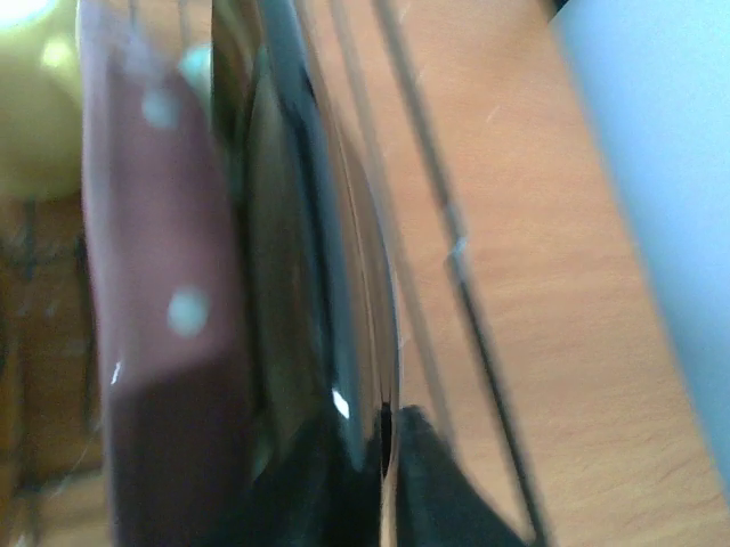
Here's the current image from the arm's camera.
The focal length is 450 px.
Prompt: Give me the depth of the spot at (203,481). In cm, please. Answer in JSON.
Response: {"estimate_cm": 10.8}

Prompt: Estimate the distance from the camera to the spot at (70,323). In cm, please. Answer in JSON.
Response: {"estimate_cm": 22.7}

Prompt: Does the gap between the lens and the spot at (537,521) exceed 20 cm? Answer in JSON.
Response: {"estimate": true}

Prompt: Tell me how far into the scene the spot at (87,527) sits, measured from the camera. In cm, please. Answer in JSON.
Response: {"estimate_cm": 20.0}

